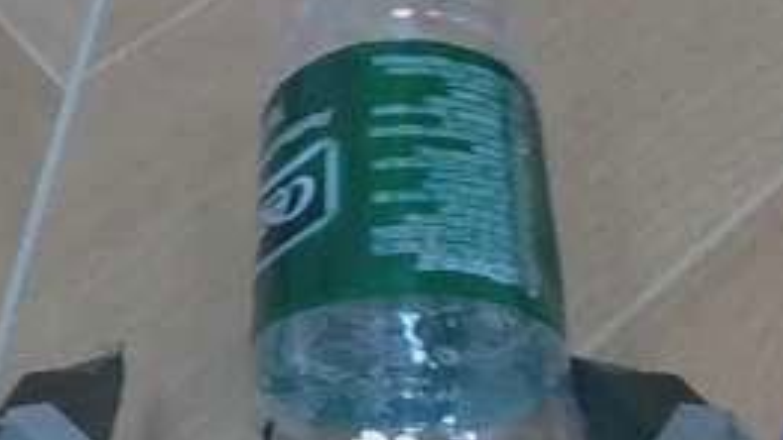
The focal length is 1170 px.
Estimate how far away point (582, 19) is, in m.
0.31
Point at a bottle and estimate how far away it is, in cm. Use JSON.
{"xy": [412, 352], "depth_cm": 19.9}
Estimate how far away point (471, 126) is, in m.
0.22
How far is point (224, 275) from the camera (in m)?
0.27
